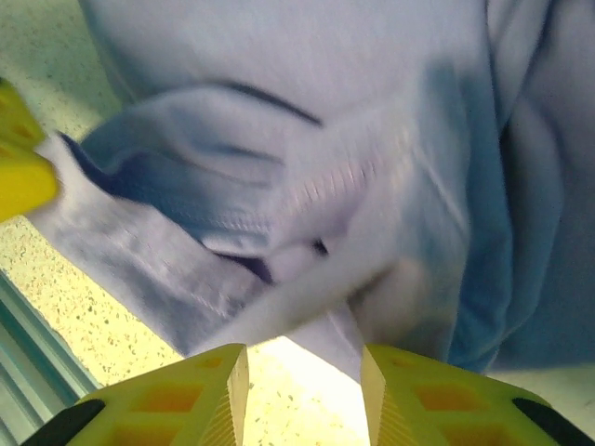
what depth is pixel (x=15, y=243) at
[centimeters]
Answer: It's 26.3 centimetres away.
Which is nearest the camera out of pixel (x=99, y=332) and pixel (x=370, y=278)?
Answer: Pixel (x=370, y=278) is closer to the camera.
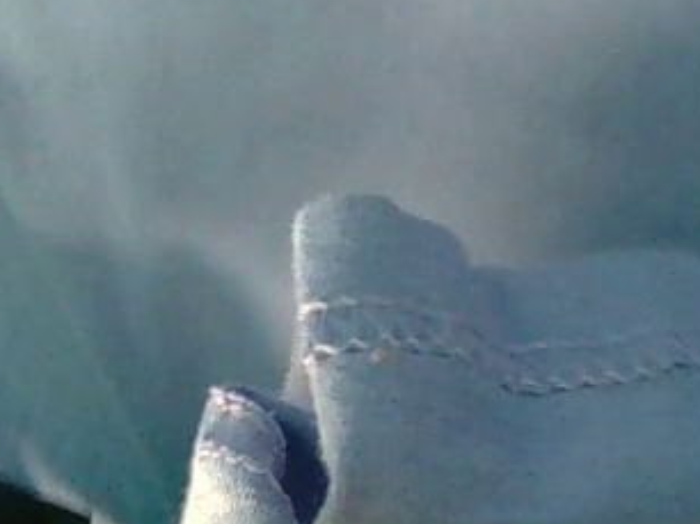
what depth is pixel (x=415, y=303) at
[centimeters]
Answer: It's 8.8 centimetres away.
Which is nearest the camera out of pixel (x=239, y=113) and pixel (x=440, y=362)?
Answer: Pixel (x=440, y=362) is closer to the camera.
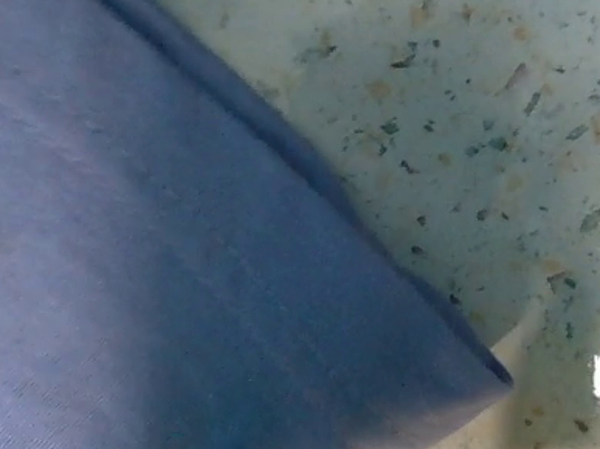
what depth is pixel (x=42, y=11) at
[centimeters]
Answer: It's 9.0 centimetres away.
